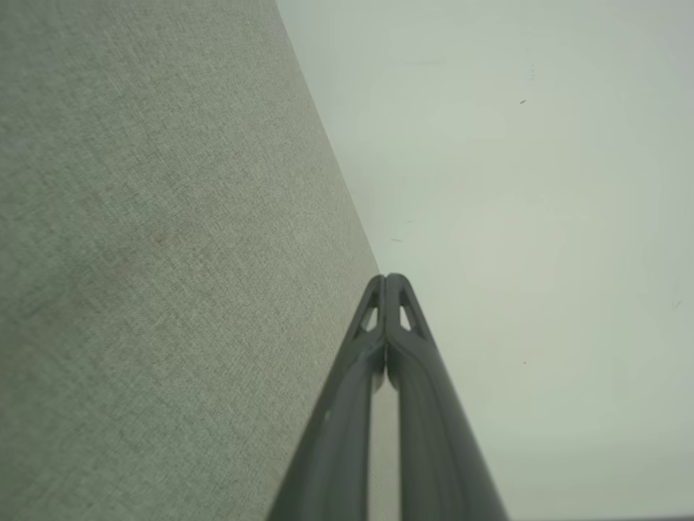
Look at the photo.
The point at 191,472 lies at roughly 169 millimetres from the camera.
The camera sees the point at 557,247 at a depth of 598 millimetres.
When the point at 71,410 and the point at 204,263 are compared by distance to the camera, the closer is the point at 71,410.
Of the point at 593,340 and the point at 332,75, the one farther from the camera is the point at 593,340.
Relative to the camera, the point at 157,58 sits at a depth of 204 millimetres.
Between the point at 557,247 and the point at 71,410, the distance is 677 millimetres.
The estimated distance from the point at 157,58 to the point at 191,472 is 220 millimetres.
